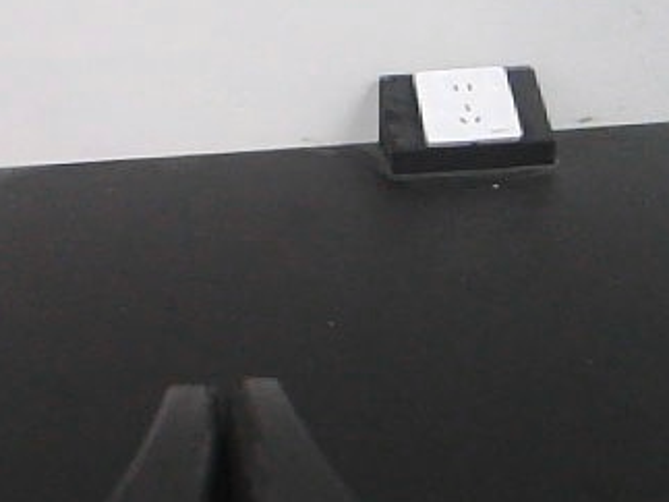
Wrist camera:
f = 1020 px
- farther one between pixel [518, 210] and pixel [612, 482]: pixel [518, 210]
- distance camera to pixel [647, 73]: 1008 mm
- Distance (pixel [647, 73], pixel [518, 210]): 254 mm
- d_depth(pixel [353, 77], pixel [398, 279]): 228 mm
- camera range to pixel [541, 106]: 946 mm
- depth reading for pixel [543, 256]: 777 mm
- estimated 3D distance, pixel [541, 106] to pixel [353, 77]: 174 mm
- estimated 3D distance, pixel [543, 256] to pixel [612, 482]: 259 mm
